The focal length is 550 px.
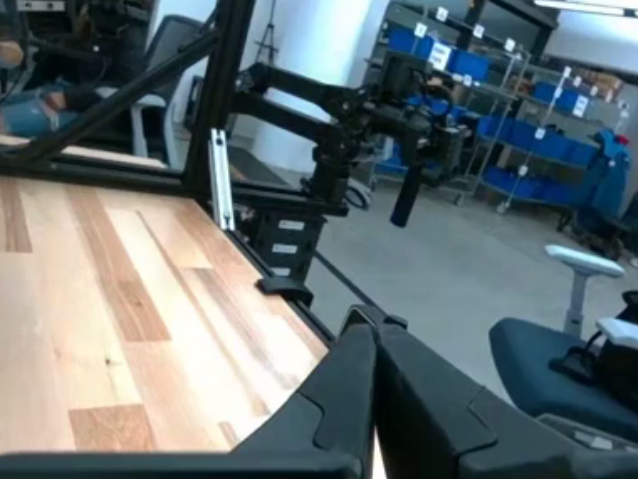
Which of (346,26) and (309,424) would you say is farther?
(346,26)

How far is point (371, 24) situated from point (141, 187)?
445.9 cm

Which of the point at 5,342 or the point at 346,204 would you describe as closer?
the point at 5,342

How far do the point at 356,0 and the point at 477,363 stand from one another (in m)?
3.361

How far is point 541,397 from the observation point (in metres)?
1.296

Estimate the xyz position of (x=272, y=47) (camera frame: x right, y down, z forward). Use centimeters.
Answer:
(-43.7, -180.1, 515.8)

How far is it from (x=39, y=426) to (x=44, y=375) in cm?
5.1

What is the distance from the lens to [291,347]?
19.70 inches

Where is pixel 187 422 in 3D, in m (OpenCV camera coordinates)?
(-0.089, 0.124, 0.364)

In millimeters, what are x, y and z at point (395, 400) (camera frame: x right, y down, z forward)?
(12, 25, 84)

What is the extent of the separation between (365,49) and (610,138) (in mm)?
2388

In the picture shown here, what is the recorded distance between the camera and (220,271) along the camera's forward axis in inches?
23.86

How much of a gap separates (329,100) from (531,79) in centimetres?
500.0

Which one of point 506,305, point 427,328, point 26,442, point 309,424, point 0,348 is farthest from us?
point 506,305

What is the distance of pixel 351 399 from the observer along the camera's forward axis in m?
0.072

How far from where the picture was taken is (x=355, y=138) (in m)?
0.929

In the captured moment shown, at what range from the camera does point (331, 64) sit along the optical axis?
478.2 cm

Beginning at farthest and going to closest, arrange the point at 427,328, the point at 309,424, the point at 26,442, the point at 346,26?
1. the point at 346,26
2. the point at 427,328
3. the point at 26,442
4. the point at 309,424

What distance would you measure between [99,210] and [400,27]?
193.14 inches

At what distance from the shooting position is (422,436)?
71 millimetres

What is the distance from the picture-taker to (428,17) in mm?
5109

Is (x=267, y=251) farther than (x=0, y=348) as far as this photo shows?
Yes

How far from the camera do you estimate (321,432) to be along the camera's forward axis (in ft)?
0.205
